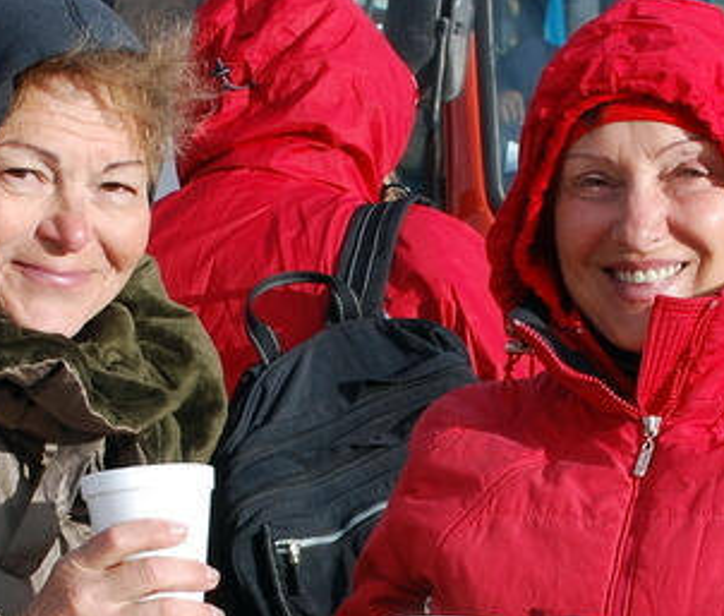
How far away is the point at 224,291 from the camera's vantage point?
10.4 ft

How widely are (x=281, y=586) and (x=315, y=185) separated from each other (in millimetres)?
954

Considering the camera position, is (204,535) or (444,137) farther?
(444,137)

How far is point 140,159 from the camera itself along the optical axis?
233cm

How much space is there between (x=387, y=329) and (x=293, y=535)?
413 millimetres

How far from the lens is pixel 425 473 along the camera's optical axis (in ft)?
7.02

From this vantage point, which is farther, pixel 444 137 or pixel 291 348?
pixel 444 137

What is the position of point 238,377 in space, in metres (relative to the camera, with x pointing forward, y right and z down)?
(3.16, -0.22, 0.12)

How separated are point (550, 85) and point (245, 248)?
41.9 inches

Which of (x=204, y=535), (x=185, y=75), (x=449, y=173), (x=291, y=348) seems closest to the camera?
(x=204, y=535)

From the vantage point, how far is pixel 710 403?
79.6 inches

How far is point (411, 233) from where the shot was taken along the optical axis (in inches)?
123

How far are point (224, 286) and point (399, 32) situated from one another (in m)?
1.54

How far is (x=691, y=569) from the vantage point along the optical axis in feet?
6.33

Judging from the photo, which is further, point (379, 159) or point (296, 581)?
point (379, 159)

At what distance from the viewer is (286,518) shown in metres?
2.70

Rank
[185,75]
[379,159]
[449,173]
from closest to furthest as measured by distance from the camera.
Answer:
[185,75], [379,159], [449,173]

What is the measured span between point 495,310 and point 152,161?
907mm

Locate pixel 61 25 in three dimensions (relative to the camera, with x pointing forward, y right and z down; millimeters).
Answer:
(2172, -362, -340)

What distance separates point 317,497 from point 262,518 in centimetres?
10

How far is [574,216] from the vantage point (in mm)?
2198

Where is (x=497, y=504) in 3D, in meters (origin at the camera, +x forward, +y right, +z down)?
(2.05, 0.15, 0.22)

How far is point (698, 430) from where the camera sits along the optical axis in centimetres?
202
